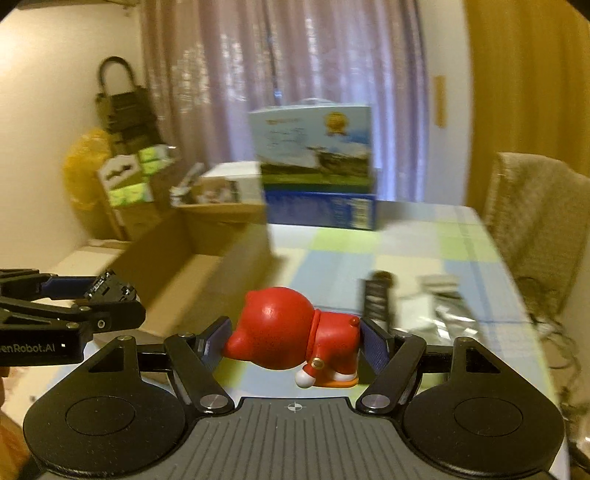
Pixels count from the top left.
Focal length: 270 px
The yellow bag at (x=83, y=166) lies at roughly 117.5 cm from the camera.
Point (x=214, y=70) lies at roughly 144.1 cm from the camera.
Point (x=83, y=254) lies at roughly 132.3 cm from the camera.
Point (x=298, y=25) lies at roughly 117.1 cm from the camera.
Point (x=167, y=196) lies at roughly 129.9 cm from the camera.
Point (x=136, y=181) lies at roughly 139.0 cm from the camera.
